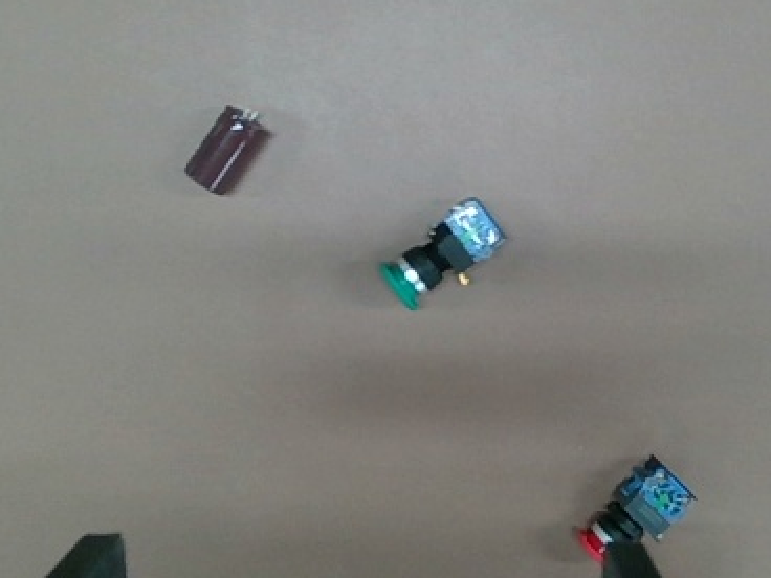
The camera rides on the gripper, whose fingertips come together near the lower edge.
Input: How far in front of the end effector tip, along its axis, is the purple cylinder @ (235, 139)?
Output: 13.9 in.
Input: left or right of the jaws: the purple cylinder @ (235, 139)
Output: Left.
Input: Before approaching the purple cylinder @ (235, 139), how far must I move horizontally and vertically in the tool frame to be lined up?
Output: 4.0 in to the left, then 3.8 in up.
